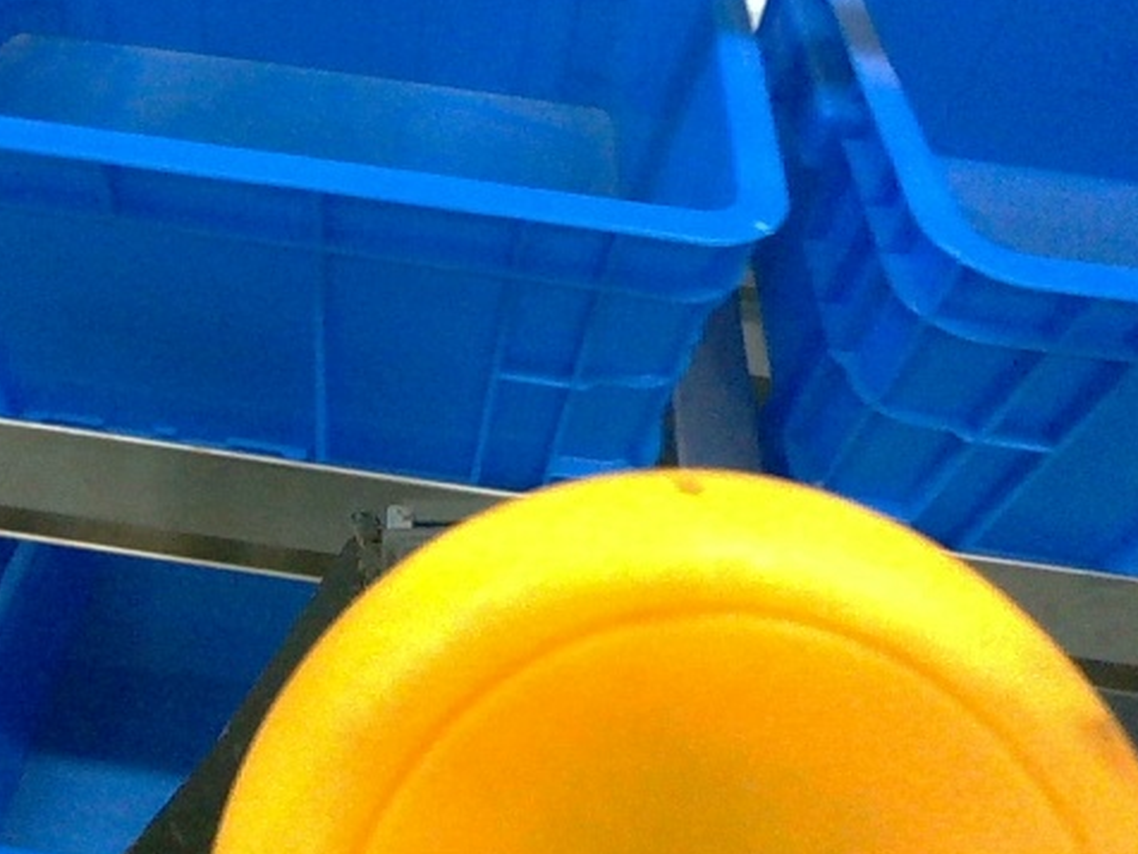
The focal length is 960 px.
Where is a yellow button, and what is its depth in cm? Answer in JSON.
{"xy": [708, 716], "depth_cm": 6.9}
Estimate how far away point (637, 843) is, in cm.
6.8
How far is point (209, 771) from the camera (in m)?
0.086
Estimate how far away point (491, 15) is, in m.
0.566
